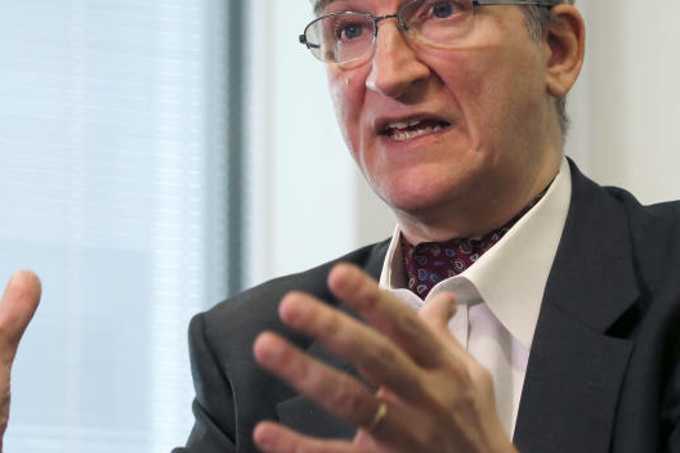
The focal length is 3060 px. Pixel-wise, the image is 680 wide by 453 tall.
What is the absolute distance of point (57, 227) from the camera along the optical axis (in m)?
7.18

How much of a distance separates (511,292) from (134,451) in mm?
3537

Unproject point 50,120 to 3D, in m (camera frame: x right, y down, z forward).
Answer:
(-0.68, -0.25, 7.25)

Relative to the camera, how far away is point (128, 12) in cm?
754

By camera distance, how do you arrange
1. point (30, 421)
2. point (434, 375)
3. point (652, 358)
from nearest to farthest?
1. point (434, 375)
2. point (652, 358)
3. point (30, 421)

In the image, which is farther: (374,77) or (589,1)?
(589,1)

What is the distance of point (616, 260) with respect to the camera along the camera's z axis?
3639mm

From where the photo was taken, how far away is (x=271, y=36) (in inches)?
299

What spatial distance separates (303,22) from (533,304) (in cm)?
372

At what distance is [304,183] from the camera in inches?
279

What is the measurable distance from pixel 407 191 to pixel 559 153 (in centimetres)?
40

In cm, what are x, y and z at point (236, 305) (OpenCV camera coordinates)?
(-14, 11, 412)

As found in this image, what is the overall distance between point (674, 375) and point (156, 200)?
165 inches

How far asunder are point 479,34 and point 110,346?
11.4ft

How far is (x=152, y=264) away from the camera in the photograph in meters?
7.40

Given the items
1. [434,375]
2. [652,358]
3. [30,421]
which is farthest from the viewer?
[30,421]

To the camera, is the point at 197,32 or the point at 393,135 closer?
the point at 393,135

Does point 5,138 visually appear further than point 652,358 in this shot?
Yes

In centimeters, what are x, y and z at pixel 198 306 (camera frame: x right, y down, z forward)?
(-34, 20, 750)

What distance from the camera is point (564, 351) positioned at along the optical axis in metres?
3.44

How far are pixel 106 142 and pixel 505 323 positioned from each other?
3796 millimetres

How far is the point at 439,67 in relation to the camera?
379 centimetres

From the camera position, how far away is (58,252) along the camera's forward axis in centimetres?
717
